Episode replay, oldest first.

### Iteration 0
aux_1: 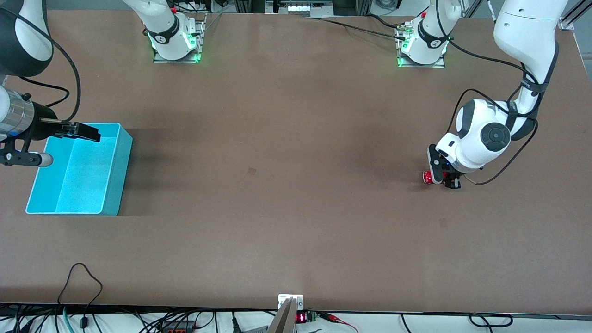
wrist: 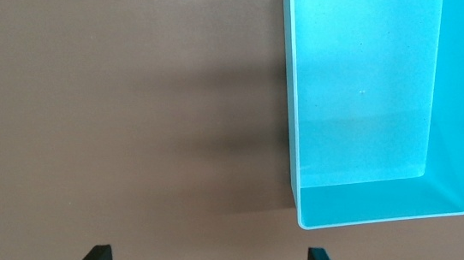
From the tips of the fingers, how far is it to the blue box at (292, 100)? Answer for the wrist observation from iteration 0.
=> approx 29.3 cm

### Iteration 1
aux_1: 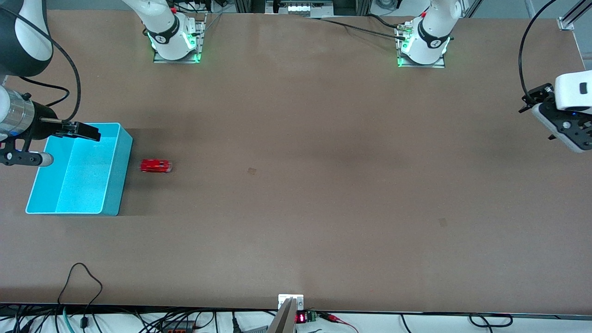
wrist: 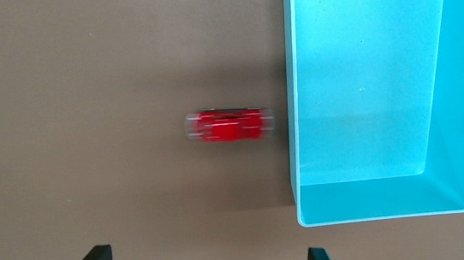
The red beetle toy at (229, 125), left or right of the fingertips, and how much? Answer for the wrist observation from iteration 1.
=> About 0.5 cm right.
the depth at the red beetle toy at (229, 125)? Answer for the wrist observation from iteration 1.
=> The red beetle toy at (229, 125) sits about 46.8 cm away.
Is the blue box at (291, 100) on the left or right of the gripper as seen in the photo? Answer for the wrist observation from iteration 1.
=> Right!
